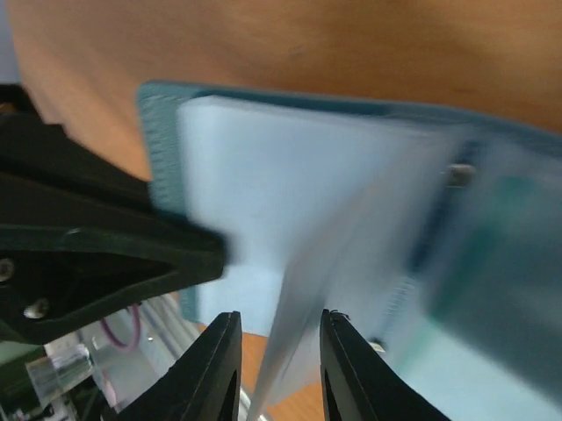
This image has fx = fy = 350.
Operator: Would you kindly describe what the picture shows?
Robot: A black gripper is positioned over a brown surface, with a pale, blurred sheet rising between its fingers from what appears to be an open folder or notebook with a blue-green border.
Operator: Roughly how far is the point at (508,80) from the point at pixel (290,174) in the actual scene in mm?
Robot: ~54mm.
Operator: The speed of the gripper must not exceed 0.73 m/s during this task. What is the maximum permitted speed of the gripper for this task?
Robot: The maximum permitted speed is 0.73 m/s.
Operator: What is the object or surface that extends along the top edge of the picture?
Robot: A brown wooden-looking surface
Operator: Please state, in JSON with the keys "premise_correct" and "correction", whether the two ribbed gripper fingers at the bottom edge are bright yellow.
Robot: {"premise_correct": false, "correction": "The two ribbed gripper fingers at the bottom edge are black, not bright yellow."}
